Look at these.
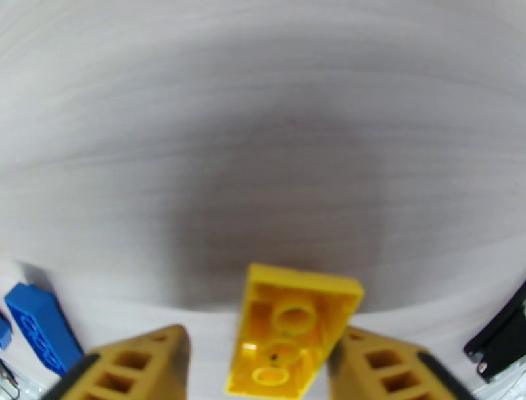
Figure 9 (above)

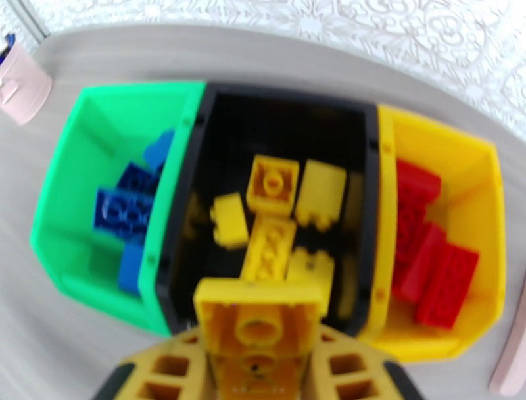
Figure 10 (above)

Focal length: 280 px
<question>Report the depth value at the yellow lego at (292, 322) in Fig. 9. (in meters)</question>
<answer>0.072</answer>
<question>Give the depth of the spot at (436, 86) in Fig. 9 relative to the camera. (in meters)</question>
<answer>0.066</answer>
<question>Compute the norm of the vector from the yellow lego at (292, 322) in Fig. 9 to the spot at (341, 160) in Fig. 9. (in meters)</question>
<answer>0.048</answer>
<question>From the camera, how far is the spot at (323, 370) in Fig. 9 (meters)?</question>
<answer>0.115</answer>
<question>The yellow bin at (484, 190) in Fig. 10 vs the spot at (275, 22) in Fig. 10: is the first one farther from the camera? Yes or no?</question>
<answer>no</answer>
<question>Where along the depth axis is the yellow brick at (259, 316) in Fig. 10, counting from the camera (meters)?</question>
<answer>0.063</answer>
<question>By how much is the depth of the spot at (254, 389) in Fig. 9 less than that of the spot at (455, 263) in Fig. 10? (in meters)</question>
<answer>0.078</answer>
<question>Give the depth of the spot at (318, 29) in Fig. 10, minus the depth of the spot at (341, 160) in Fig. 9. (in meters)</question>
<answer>0.214</answer>
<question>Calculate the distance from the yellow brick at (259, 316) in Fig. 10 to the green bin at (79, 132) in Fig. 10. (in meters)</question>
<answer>0.212</answer>
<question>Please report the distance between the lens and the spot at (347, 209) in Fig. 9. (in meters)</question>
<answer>0.083</answer>
